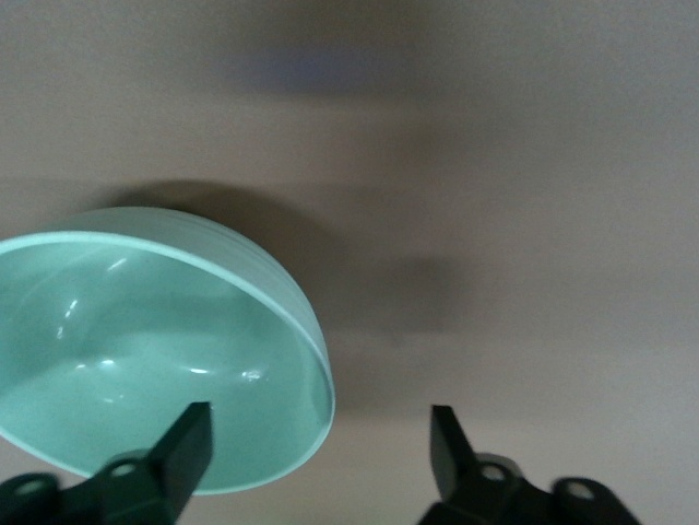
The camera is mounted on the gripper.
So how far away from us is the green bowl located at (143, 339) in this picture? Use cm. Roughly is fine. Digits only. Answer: 20
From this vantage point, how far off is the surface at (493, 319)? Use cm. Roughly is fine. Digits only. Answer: 20
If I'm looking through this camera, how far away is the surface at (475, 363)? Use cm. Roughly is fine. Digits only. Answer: 22
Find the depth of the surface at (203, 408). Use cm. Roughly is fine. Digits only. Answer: 15
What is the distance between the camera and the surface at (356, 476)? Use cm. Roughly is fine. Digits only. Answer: 28
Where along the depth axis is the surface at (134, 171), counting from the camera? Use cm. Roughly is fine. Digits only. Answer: 16
